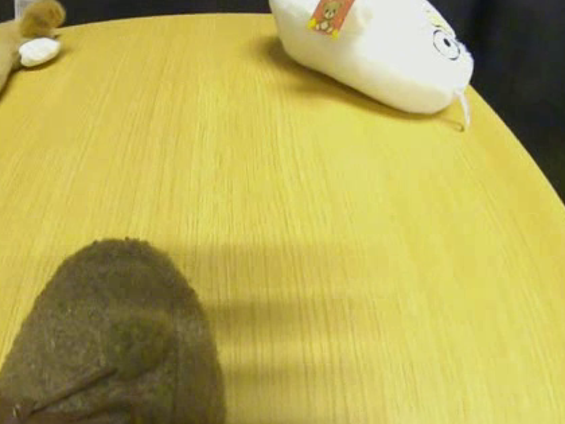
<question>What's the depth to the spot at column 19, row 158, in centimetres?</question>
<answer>30.1 cm.</answer>
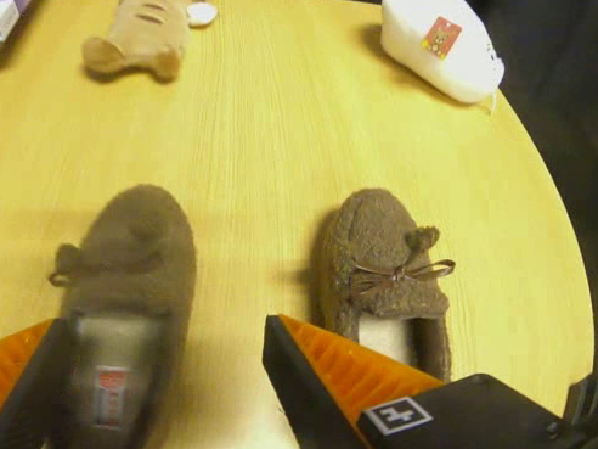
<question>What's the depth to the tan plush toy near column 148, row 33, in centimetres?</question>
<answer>36.3 cm.</answer>
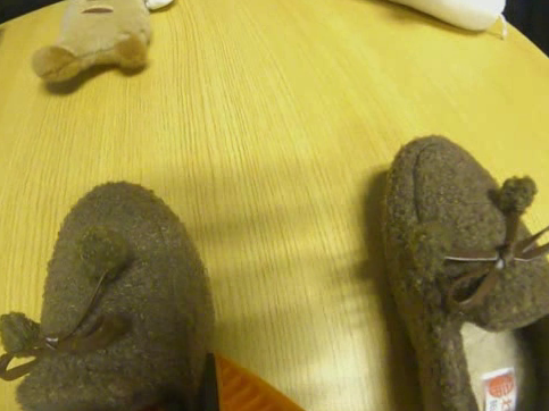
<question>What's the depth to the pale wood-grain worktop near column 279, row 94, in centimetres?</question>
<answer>30.4 cm.</answer>
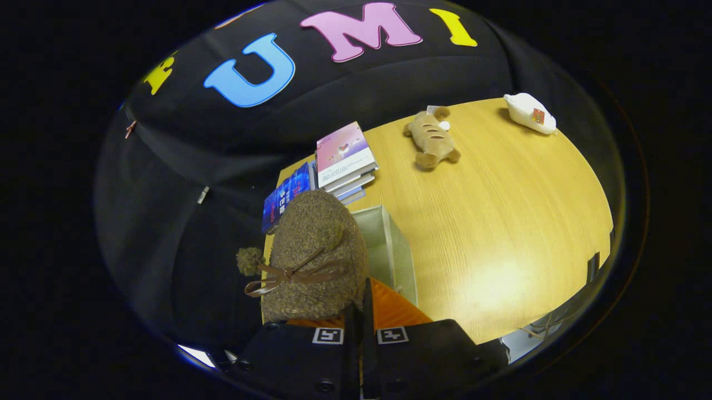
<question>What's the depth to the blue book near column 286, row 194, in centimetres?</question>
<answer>57.2 cm.</answer>
